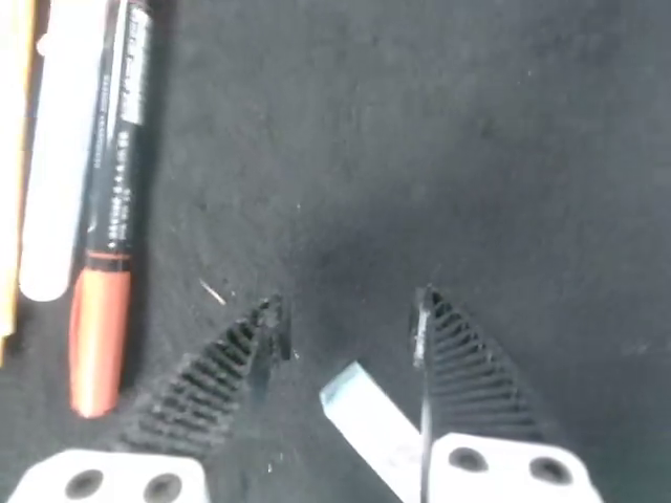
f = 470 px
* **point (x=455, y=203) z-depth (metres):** 0.14
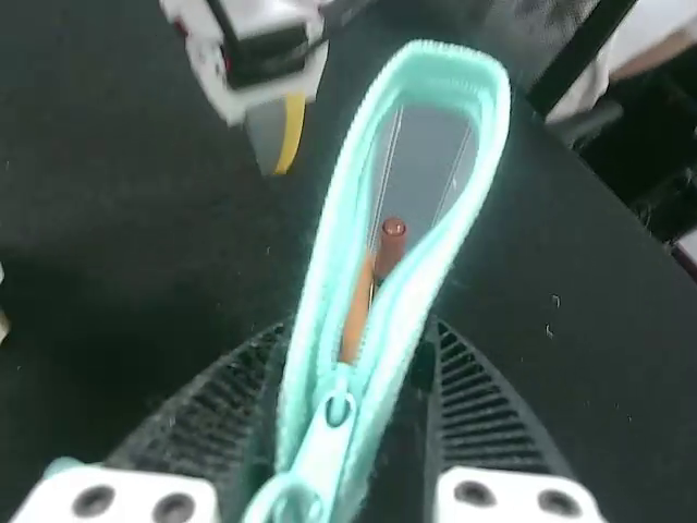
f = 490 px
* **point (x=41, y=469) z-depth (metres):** 0.23
